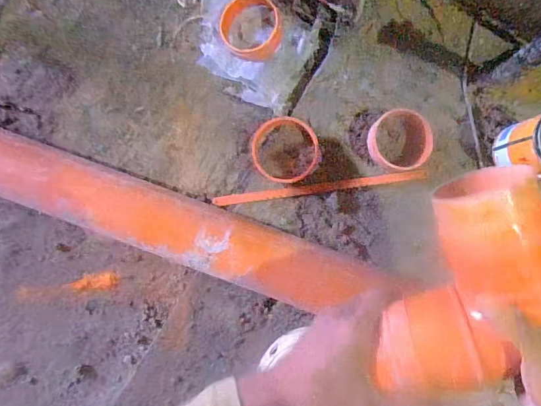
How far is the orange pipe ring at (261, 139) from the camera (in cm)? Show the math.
Endpoints: (250, 149), (320, 149)
Actual span ~ 9.7 cm
Span in pixels = 320 - 250 = 70 px
Focal length ~ 390 px
Depth = focal length * actual span / span in pixels = 390 * 9.7 / 70 = 54.0 cm
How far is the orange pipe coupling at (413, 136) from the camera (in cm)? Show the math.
Endpoints: (366, 140), (433, 140)
Actual span ~ 9.5 cm
Span in pixels = 433 - 366 = 67 px
Depth = focal length * actual span / span in pixels = 390 * 9.5 / 67 = 55.3 cm
